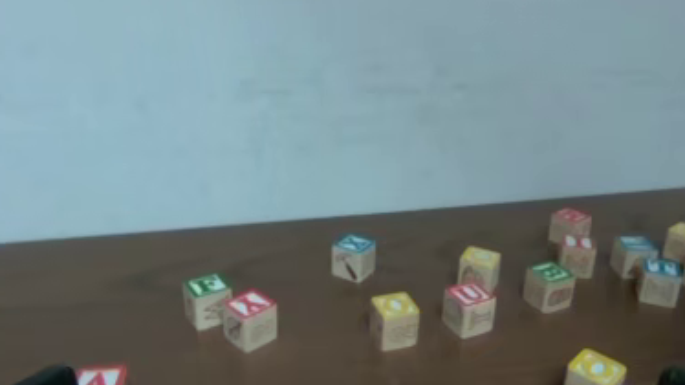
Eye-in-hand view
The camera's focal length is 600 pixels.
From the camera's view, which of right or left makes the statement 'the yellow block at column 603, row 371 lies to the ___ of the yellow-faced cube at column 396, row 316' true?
right
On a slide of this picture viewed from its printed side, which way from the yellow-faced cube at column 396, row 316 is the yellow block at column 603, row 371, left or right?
right
